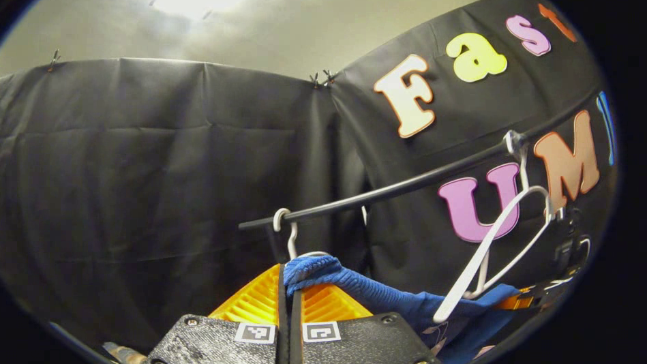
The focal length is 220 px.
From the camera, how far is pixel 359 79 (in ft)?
2.985

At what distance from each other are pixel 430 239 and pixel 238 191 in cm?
71.0

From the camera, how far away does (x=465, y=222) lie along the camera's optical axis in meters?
0.647

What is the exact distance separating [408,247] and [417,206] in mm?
194

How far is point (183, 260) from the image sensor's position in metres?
0.404

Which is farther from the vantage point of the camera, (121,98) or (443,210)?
(443,210)

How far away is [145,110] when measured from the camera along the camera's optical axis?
1.300ft

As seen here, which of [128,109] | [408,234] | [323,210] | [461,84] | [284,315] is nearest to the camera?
[284,315]

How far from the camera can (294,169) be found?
0.734 metres

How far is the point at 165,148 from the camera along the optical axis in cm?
42.8

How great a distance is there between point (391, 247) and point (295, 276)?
2.793 ft

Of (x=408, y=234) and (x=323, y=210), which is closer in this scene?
(x=323, y=210)

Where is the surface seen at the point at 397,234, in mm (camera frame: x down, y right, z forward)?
(250, 311, 855)

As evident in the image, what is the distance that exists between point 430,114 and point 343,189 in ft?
1.598

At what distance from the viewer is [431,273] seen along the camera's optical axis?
72.2 cm

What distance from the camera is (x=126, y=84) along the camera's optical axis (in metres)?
0.351

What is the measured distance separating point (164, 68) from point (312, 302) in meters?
0.751

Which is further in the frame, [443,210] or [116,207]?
[443,210]

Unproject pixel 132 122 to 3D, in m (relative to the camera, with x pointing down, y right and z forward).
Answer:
(-0.157, -0.470, 0.367)

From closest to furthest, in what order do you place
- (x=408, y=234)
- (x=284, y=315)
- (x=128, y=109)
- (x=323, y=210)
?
(x=284, y=315), (x=323, y=210), (x=128, y=109), (x=408, y=234)

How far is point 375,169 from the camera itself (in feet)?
3.028

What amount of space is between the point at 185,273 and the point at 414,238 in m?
0.789

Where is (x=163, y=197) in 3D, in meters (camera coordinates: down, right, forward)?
(0.051, -0.363, 0.404)
